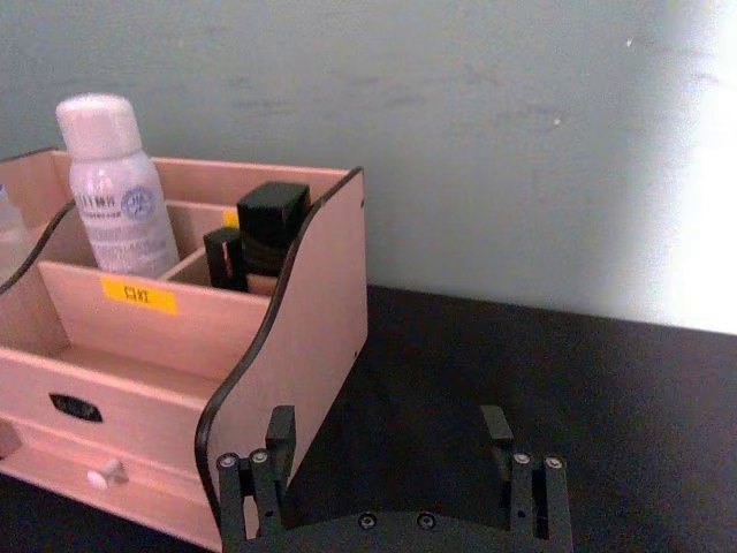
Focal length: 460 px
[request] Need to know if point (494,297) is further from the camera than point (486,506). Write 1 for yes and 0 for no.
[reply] 1
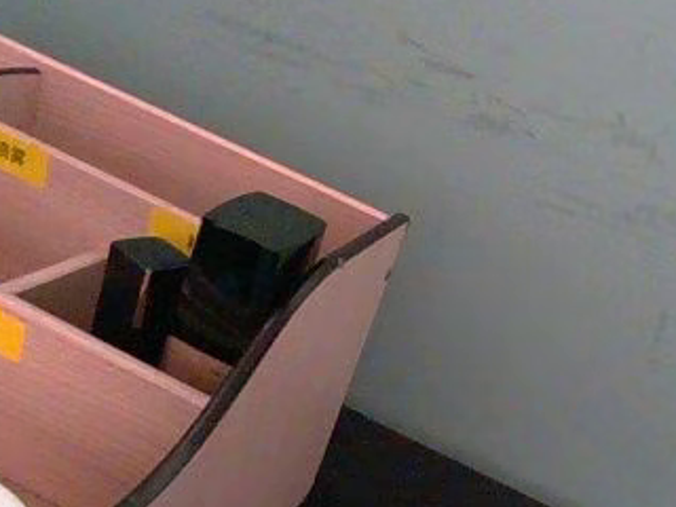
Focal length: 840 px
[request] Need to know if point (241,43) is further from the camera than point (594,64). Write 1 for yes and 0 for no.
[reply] 1
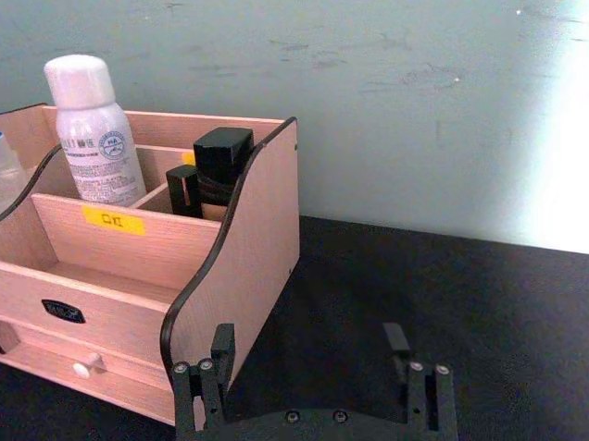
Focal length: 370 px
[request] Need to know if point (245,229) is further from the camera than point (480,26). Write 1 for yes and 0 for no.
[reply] 0
